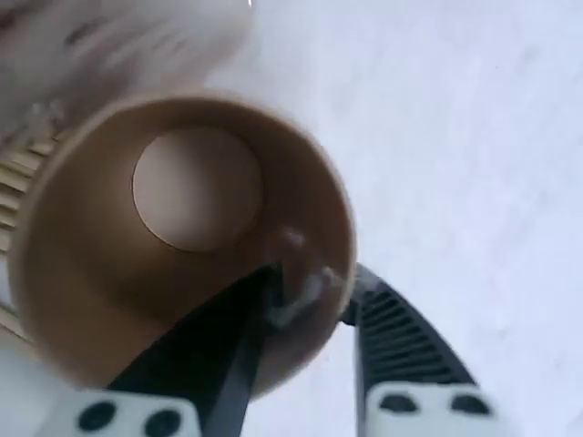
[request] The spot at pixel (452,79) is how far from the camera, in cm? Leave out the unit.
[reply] 15.7
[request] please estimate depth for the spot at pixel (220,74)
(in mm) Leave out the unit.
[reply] 156
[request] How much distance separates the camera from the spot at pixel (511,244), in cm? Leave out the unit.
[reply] 18.1
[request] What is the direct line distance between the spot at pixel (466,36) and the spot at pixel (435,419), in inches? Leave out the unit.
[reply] 5.3
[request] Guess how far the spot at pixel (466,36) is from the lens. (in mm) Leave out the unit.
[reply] 152
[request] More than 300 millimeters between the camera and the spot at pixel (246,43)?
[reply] no
